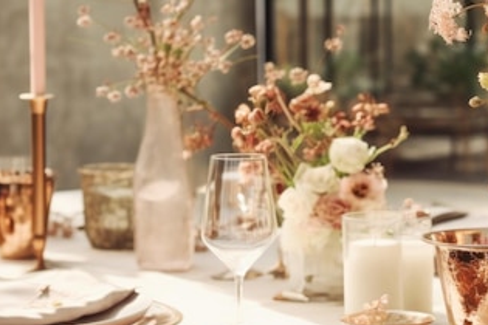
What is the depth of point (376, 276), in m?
1.690
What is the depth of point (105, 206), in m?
2.357
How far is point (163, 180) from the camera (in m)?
2.168
